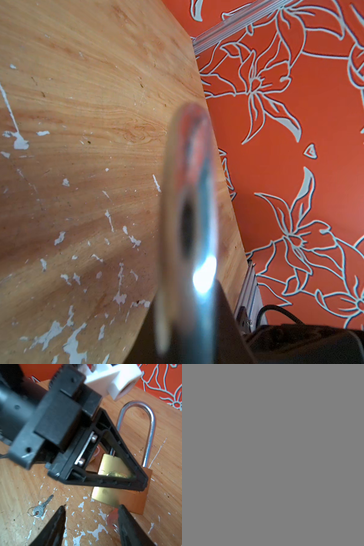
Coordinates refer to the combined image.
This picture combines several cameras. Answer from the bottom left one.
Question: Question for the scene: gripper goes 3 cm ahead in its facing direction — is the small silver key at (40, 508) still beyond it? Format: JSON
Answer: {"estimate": true}

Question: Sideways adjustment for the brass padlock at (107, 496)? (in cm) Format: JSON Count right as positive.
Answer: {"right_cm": 1.6}

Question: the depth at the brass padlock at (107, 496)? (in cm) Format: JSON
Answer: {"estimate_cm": 9.9}

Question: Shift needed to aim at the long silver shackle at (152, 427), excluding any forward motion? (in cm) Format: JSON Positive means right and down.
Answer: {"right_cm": 7.4, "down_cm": -5.7}

